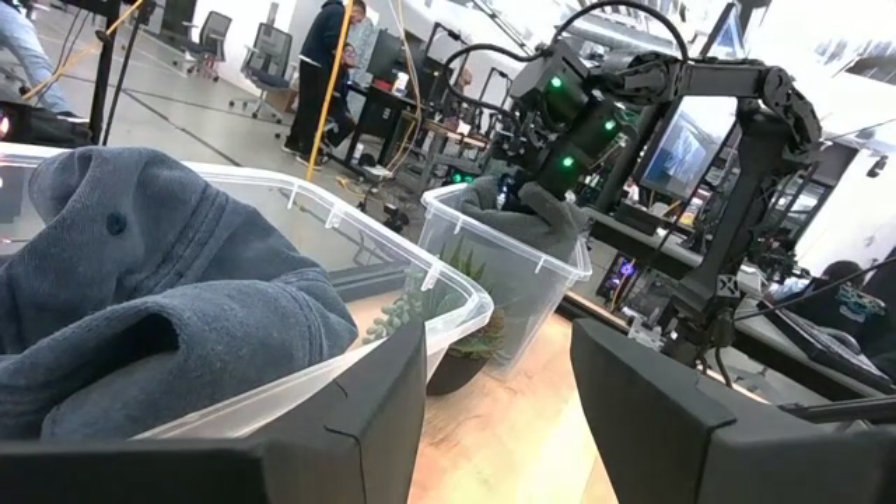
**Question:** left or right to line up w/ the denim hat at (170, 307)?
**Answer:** left

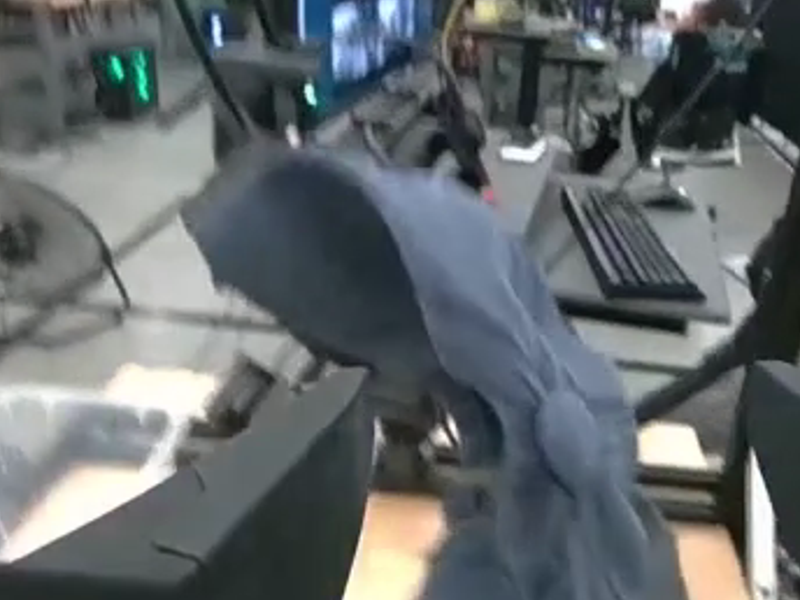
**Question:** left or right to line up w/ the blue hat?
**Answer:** left

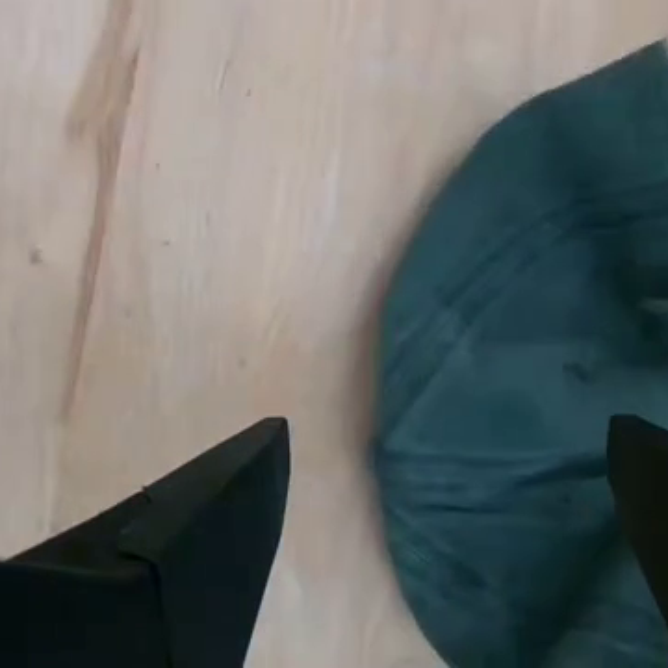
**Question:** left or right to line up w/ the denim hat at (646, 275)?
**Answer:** right

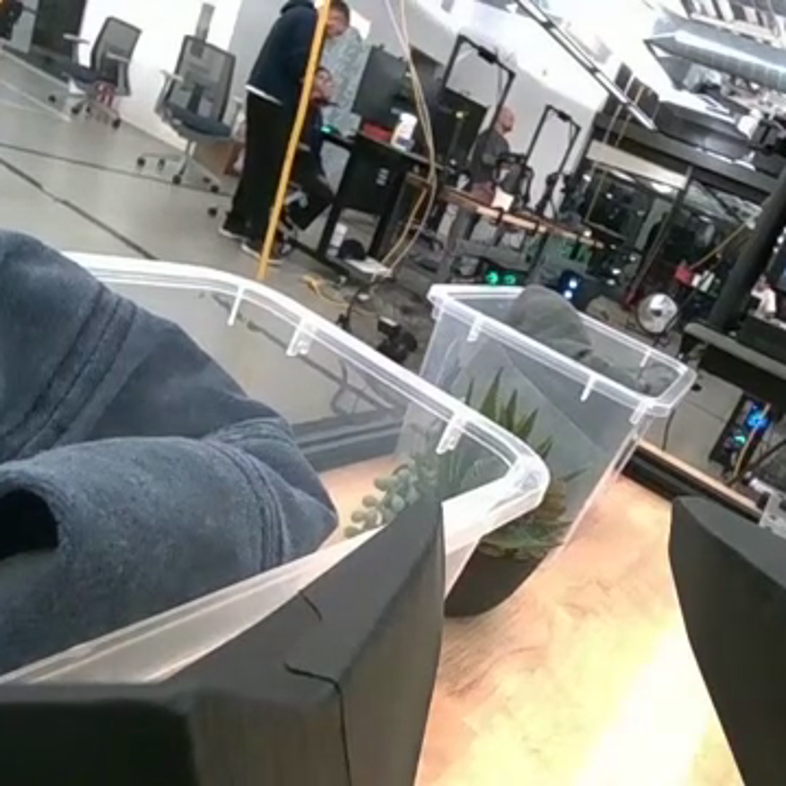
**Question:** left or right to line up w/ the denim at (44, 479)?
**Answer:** left

